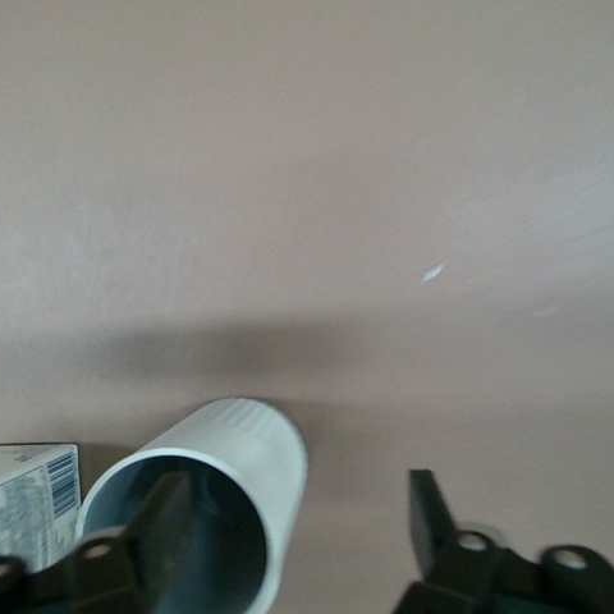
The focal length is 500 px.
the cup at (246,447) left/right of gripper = left
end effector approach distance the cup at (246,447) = 5 centimeters
